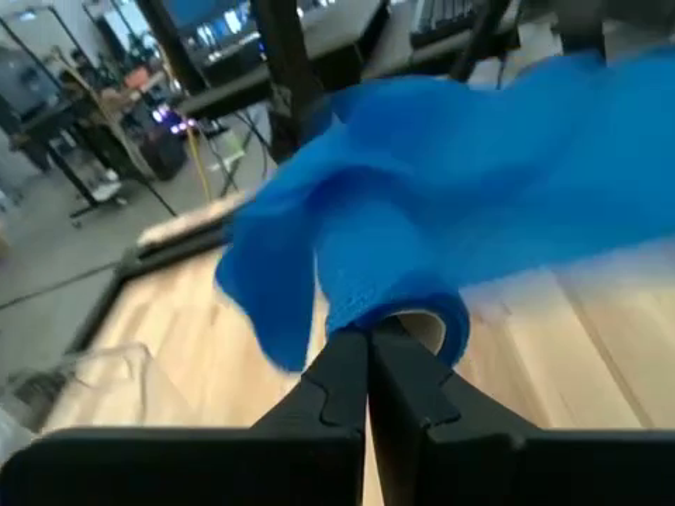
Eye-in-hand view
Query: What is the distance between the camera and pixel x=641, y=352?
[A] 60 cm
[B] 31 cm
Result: B
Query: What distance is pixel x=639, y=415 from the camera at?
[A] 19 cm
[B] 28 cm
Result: B
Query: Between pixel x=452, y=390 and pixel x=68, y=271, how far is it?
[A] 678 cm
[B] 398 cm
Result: B
